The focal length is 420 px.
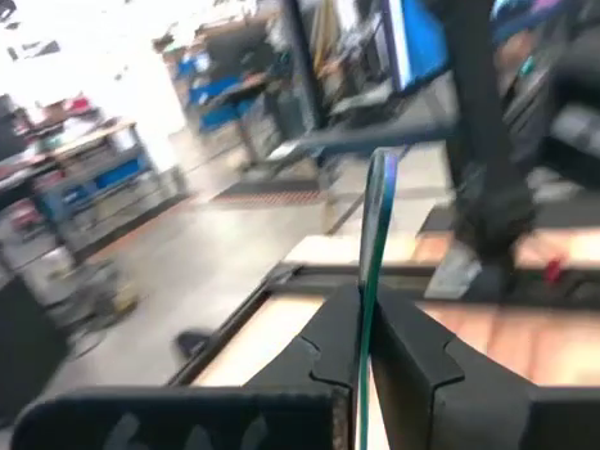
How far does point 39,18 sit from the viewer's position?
15.340 feet

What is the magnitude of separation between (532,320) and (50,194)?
3702 mm

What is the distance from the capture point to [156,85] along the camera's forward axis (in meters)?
5.548

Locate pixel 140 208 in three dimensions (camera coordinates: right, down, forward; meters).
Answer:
(-1.694, -0.170, 4.555)

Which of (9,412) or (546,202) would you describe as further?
(9,412)

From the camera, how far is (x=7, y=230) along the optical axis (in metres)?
3.740

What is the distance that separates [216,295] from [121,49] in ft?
13.266

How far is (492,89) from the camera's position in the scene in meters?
0.410

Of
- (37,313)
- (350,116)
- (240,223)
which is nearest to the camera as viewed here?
(350,116)

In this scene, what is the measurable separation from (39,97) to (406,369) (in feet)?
18.717

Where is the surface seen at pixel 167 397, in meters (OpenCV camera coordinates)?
(-0.011, 0.015, 0.036)

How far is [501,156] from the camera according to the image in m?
0.432

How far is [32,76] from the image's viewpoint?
4699 millimetres

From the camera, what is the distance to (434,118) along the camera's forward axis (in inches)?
32.67

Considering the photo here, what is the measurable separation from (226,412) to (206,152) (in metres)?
6.080

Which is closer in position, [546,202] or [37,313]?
[546,202]

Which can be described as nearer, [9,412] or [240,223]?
[9,412]

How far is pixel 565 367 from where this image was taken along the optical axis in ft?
1.297

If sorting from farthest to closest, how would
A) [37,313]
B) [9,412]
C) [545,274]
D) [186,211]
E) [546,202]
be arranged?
1. [186,211]
2. [37,313]
3. [9,412]
4. [546,202]
5. [545,274]

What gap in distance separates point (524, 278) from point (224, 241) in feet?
9.850

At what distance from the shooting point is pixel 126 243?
13.328 feet

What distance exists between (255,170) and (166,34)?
7.385ft

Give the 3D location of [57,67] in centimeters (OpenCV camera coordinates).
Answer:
(-272.1, -176.8, 482.6)
